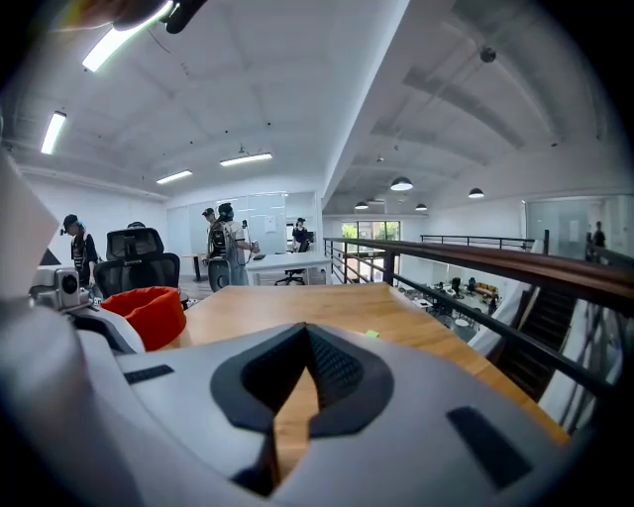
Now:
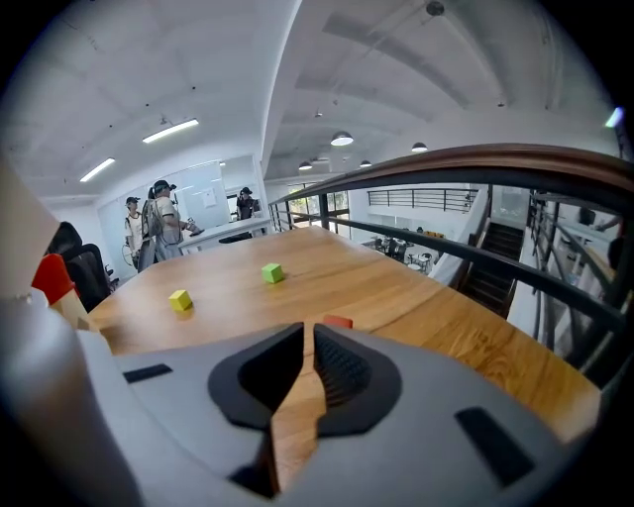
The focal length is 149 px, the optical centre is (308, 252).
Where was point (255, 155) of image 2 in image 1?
[317, 192]
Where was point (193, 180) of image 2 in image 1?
[257, 204]
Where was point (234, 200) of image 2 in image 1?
[291, 228]
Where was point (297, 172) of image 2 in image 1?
[353, 211]
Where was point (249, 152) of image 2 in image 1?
[312, 188]
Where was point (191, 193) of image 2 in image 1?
[252, 215]
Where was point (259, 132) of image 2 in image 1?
[323, 170]
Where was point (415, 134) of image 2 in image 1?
[472, 178]
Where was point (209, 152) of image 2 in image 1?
[277, 183]
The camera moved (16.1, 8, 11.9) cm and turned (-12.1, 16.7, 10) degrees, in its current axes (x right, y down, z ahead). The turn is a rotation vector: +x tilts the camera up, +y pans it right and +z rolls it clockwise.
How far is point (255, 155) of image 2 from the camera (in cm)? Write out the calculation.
In image 1: (317, 192)
Lens distortion: too large to triangulate
Depth ≈ 339.6 cm
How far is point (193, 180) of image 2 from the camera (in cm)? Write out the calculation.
In image 1: (257, 204)
Lens distortion: too large to triangulate
Depth ≈ 303.7 cm
